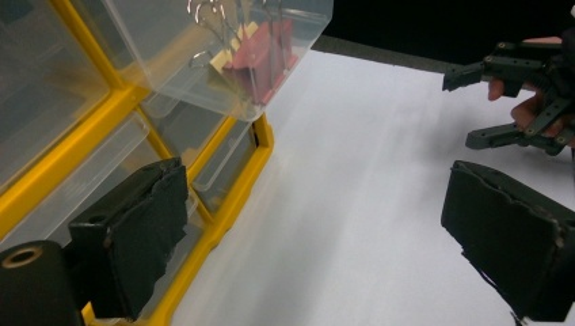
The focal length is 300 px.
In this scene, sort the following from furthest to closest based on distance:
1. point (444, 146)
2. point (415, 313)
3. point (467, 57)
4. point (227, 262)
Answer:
point (467, 57) > point (444, 146) > point (227, 262) > point (415, 313)

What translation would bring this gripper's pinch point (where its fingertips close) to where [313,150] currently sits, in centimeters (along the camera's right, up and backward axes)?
(2.8, 2.6, -29.8)

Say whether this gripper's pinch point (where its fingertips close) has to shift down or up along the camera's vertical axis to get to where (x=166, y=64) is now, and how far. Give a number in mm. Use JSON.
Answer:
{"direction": "up", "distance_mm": 57}

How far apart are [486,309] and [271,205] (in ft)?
0.800

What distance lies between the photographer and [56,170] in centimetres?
15.2

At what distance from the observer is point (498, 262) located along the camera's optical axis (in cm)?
7.2

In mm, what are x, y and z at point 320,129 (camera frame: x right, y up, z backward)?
(49, 49, -433)

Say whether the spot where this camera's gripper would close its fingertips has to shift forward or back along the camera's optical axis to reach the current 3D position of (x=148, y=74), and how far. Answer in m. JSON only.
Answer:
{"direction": "forward", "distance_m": 0.046}

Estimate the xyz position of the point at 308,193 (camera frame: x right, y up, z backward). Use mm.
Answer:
(27, -38, -372)

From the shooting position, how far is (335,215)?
0.352 metres

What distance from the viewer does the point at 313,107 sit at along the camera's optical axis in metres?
0.460

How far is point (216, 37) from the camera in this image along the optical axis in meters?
0.124

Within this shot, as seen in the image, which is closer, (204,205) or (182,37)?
(182,37)

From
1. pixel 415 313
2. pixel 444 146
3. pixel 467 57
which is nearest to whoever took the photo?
pixel 415 313

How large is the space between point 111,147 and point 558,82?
375 mm

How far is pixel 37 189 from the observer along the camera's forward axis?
14.6 cm

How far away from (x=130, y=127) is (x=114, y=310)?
0.146 metres

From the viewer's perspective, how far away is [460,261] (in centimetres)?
31.0

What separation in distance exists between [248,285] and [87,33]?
263mm

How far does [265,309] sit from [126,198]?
0.881 ft

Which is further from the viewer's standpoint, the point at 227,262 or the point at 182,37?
the point at 227,262

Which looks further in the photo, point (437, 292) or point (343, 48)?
point (343, 48)

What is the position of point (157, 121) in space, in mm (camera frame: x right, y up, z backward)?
(-92, 30, -209)

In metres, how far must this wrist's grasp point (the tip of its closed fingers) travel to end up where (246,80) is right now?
0.061

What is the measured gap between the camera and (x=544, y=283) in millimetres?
62

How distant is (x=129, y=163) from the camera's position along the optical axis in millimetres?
200

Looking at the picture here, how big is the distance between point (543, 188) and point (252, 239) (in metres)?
0.353
